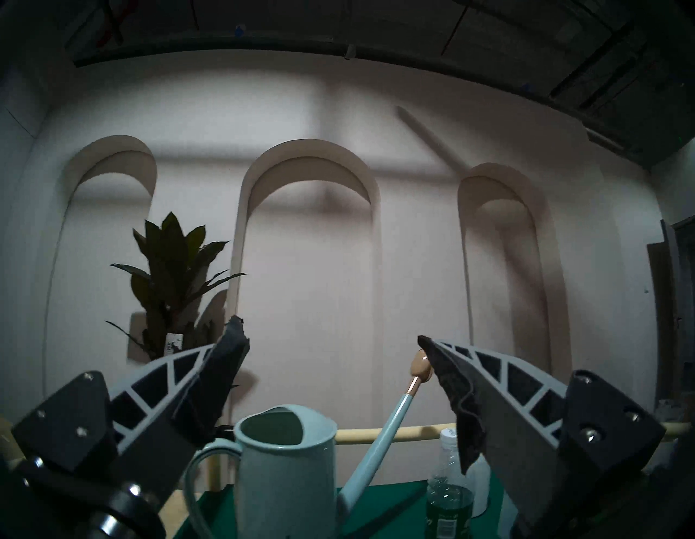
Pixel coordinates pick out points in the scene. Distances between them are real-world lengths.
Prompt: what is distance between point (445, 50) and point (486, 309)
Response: Roughly 3.61m.

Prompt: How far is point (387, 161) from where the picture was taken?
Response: Roughly 1.60m.

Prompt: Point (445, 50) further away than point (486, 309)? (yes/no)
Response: Yes.

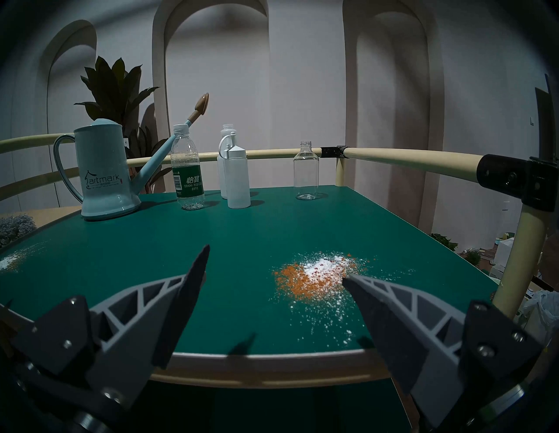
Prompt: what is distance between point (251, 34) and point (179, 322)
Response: Roughly 1.88m.

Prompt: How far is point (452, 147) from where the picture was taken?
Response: Roughly 1.44m.

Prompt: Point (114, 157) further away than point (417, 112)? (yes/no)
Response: No.

